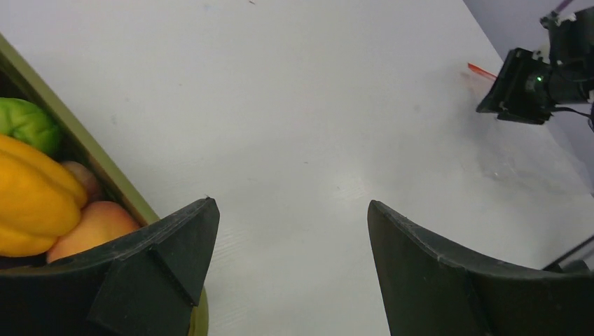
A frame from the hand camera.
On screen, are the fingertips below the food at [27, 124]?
Yes.
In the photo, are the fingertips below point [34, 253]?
No.
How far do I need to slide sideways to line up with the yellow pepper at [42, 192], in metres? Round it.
Close to 0.17 m left.
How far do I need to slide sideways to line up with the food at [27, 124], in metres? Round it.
Close to 0.21 m left.
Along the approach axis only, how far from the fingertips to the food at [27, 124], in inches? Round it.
Roughly 4 in.
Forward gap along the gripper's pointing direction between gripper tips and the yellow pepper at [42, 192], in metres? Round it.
About 0.03 m along the axis.
